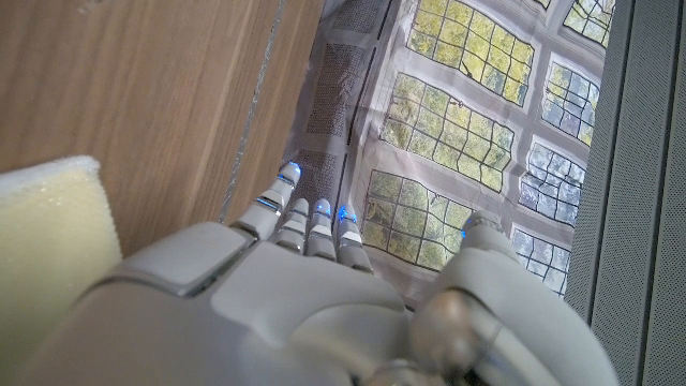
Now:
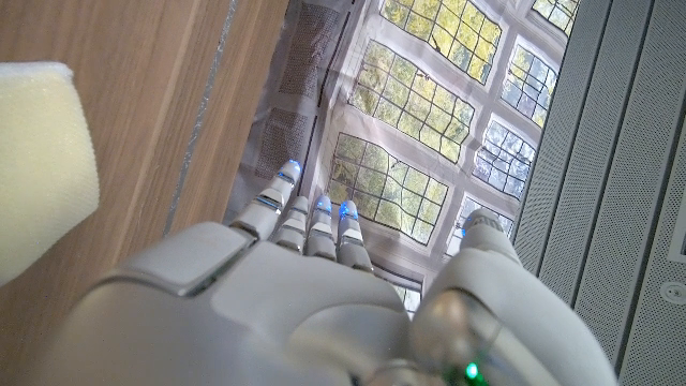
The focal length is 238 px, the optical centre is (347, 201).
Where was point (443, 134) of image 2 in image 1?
[482, 162]
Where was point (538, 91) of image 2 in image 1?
[581, 108]
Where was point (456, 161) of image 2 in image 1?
[499, 190]
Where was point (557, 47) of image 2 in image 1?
[596, 60]
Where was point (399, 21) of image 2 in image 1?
[426, 52]
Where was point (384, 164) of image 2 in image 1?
[423, 200]
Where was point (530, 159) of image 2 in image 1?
[580, 180]
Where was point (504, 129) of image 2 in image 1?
[548, 151]
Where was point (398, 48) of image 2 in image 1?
[428, 78]
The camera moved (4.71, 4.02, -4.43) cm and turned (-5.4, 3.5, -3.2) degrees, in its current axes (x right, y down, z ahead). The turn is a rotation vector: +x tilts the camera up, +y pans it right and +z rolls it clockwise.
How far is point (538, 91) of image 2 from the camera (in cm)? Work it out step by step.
Same point in image 1: (581, 108)
Lens distortion: small, but non-square pixels can throw off triangulation
Depth by eye ≈ 72.9 cm
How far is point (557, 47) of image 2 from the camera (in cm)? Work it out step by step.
Same point in image 1: (596, 60)
Lens distortion: small, but non-square pixels can throw off triangulation
Depth by eye ≈ 73.8 cm
